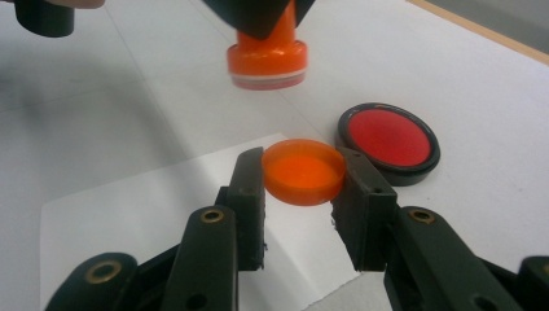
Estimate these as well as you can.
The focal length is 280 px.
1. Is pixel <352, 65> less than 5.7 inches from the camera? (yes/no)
no
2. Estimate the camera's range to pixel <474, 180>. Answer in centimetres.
18.5
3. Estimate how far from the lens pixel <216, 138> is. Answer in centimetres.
19.1
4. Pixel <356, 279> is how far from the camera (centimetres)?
13.5
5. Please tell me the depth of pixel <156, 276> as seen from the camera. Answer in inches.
2.5
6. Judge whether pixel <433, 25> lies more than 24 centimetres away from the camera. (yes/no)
yes
